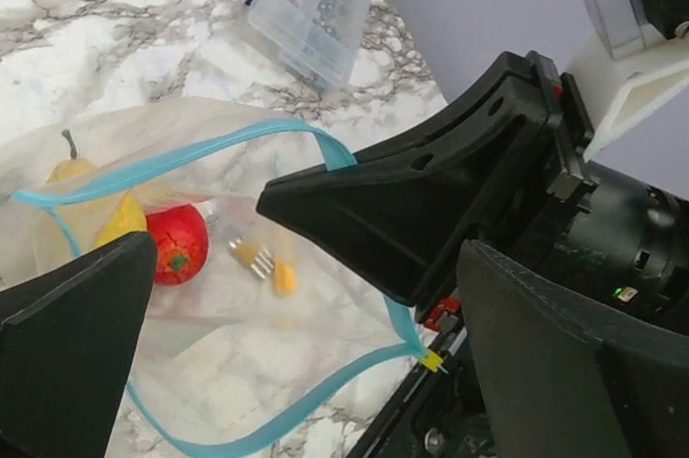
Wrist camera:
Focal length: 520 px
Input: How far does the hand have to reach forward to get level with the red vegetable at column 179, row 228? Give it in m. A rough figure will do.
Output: 0.15 m
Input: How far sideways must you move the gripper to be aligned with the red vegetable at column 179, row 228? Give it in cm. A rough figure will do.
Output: left: 10 cm
